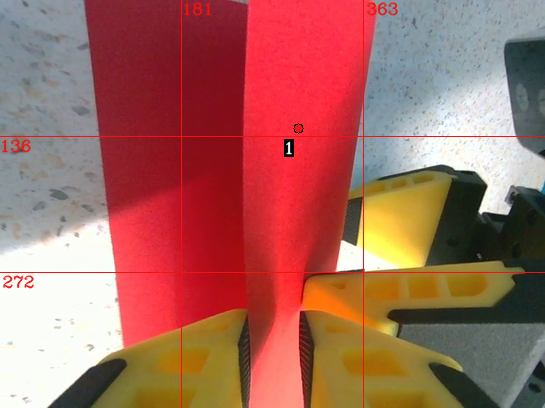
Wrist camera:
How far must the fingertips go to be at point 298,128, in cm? 5.5 cm
